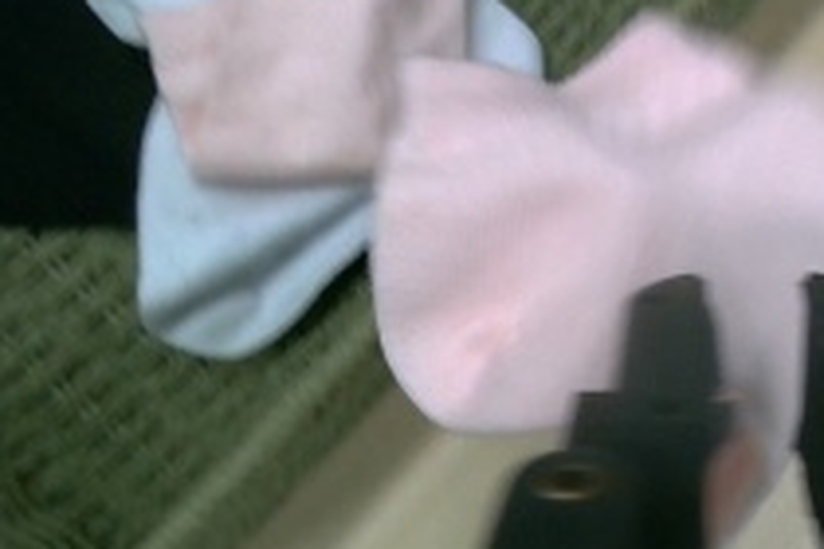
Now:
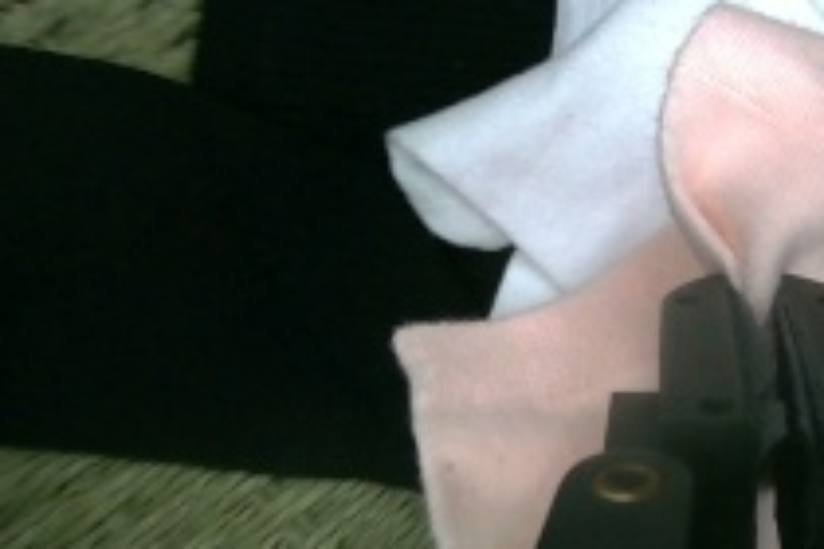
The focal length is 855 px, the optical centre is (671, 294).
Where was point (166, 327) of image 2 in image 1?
out of view
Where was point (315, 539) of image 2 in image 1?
[71, 270]
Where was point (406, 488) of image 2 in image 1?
[132, 224]
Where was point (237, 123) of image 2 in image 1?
out of view
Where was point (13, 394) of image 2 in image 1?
out of view
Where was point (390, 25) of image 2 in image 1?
out of view
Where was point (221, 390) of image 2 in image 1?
out of view
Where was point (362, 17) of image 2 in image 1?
out of view
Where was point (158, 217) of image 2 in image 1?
out of view
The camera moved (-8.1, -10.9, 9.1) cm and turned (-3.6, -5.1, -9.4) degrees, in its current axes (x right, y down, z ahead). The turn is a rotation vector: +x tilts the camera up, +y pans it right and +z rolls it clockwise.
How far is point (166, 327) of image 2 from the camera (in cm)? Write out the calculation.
Match in image 1: out of view, so can't triangulate
Estimated depth ≈ 17.6 cm
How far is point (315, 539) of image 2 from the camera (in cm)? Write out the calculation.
Match in image 1: (71, 270)
Lens distortion: small
Without the rotation = (71, 270) rotated by (3.6, 5.1, 9.4) degrees = (190, 132)
Parallax in y = 132 − 539 = -407 px
Pixels from centre = 132 − 294 = -162 px
Depth = (focal length × move down − pixels from centre × move ahead) ÷ parallax = (855 × (-10.9) − (-162) × 9.1) ÷ (-407) = (-9319.5 − (-1474.2)) ÷ (-407) = -7845.3 ÷ (-407) = 19.3 cm
